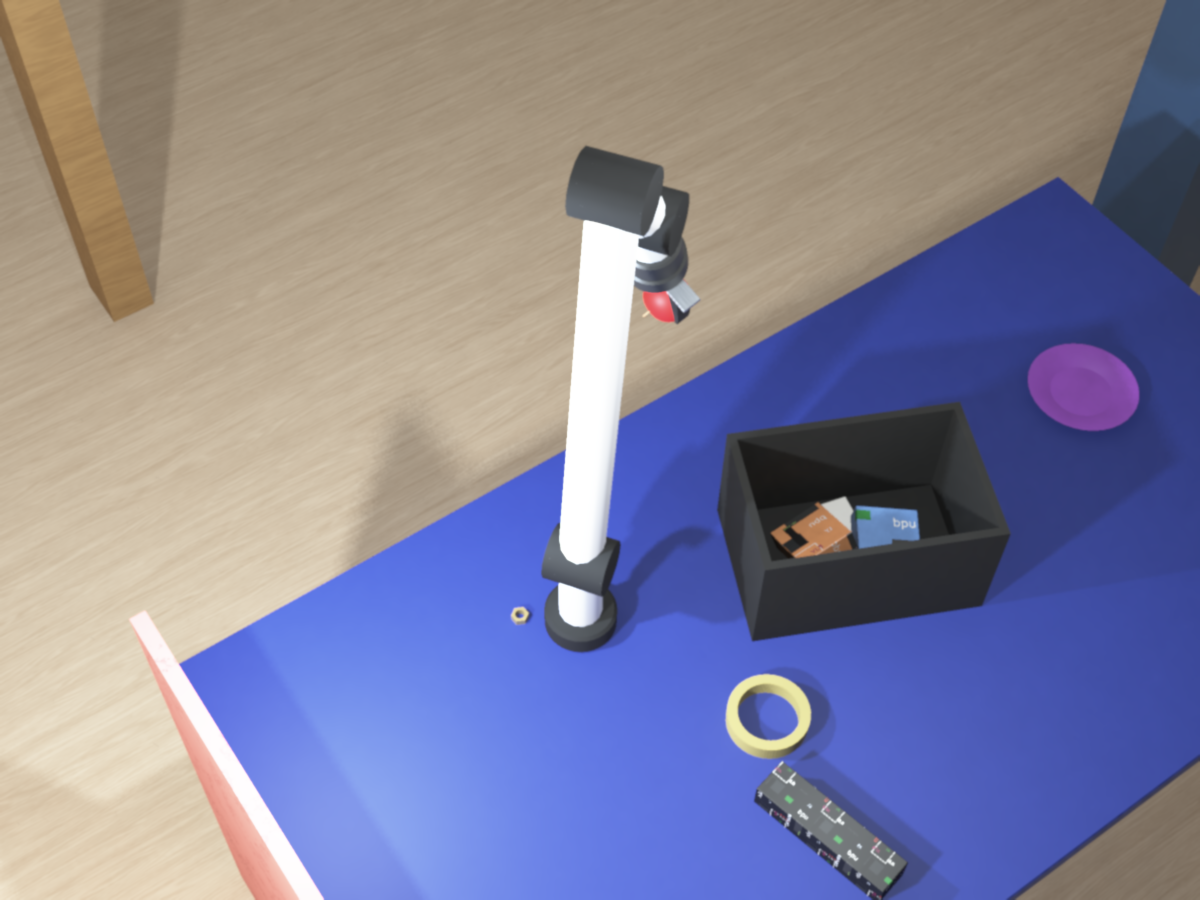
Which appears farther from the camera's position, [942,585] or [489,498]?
[489,498]

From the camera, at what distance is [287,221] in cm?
339.2

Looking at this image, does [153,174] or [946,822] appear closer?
[946,822]

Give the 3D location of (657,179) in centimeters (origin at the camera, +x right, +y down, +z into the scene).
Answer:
(5.4, -25.5, 156.0)

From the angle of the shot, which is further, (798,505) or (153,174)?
(153,174)

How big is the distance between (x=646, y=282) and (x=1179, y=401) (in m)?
0.891

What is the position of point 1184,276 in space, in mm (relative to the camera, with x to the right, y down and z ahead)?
(1139, -338, 3222)

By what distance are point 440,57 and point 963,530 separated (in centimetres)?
204.0

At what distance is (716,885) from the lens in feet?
6.165

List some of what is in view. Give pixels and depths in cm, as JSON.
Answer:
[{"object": "plate", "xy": [1083, 387], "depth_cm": 230.1}]

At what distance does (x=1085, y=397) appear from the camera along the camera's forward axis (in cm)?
229.1

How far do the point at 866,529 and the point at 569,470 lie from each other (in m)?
0.458

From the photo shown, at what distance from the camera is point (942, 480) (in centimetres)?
215.2

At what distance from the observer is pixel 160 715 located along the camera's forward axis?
8.983ft

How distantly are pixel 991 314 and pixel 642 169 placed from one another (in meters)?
0.992

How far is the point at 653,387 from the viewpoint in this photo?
3.153 meters

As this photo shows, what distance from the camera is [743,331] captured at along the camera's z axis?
3.237 m

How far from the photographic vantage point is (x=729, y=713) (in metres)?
1.979
